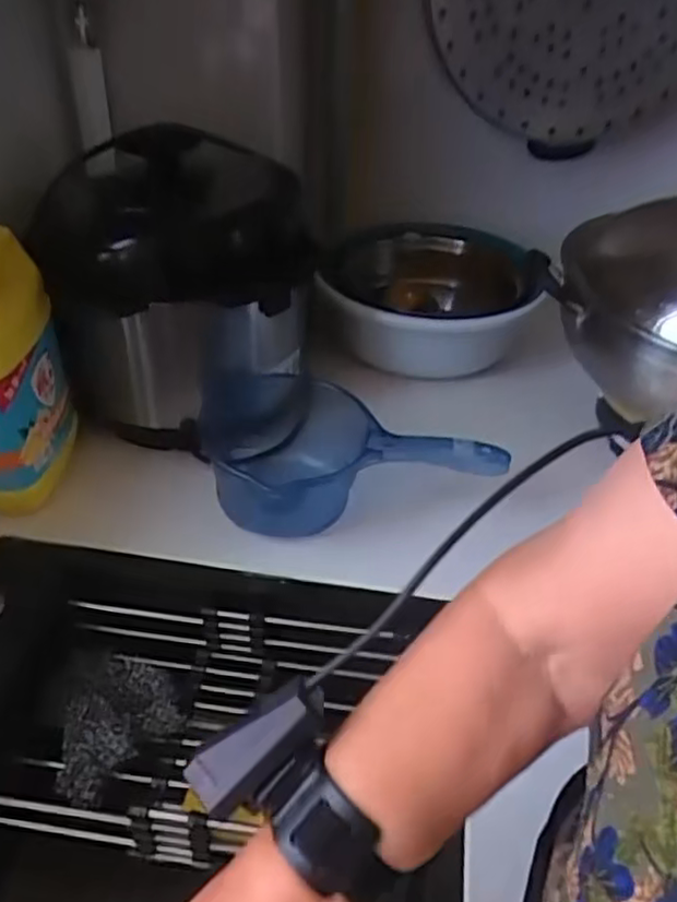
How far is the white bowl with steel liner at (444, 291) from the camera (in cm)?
88.5
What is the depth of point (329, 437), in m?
0.647
